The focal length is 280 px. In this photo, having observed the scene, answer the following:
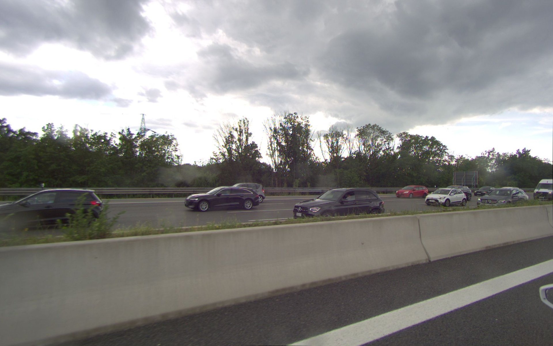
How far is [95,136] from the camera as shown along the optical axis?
4965 centimetres

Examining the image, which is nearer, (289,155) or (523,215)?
(523,215)

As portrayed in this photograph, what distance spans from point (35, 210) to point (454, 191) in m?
28.1

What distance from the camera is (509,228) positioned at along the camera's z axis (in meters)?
7.15

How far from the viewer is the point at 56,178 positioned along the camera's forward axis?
4646 cm

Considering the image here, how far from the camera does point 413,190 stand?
33674 millimetres

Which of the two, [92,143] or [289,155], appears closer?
[92,143]

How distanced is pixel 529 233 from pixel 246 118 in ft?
213

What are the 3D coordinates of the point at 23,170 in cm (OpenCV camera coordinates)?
(-3873, -63, 4304)

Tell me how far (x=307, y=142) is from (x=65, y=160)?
2151 inches

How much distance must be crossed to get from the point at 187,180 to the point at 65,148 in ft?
86.7

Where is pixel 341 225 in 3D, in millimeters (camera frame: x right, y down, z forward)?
(982, 764, 4433)

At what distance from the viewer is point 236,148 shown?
221ft

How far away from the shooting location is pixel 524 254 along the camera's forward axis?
5500 mm

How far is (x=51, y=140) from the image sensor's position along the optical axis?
150ft

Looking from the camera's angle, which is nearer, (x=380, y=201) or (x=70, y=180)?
(x=380, y=201)

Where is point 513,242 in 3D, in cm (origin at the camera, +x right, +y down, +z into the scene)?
(554, 153, 668)

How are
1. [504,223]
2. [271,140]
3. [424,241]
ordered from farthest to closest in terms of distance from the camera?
[271,140], [504,223], [424,241]

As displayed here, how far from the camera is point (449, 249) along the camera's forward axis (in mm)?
5554

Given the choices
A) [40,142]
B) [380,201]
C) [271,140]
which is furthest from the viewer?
[271,140]

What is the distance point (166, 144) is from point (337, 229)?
226 ft

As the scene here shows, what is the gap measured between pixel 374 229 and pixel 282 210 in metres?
12.5

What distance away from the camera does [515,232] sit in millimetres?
7172
